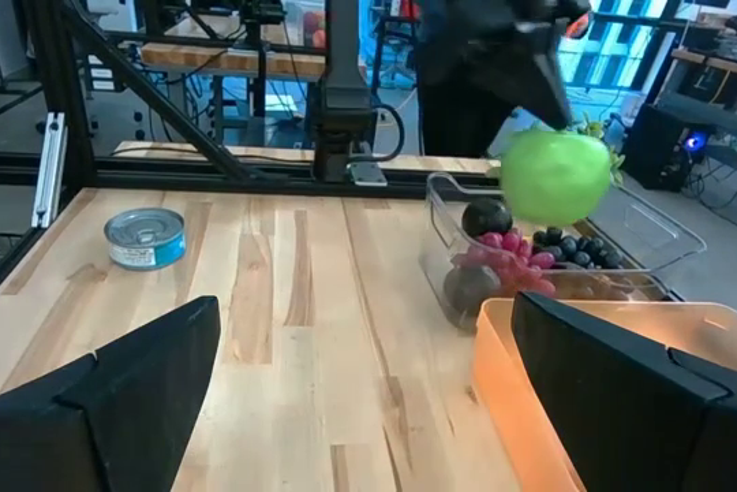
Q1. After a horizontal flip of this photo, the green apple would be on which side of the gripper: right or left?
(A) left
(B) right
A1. A

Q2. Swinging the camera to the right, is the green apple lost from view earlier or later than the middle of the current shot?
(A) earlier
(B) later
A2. B

